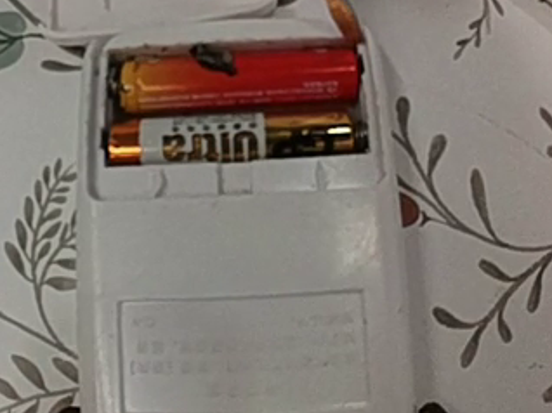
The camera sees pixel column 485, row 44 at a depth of 11.7 centimetres.
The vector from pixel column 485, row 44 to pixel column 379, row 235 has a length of 5.3 centimetres.
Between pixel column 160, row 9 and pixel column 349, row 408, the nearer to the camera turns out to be pixel column 349, row 408.
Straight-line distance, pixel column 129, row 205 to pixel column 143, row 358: 2.4 centimetres.
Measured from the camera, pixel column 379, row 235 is 9.3 centimetres away.
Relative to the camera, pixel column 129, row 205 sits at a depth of 9.2 centimetres.
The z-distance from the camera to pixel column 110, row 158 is 9.7 centimetres.
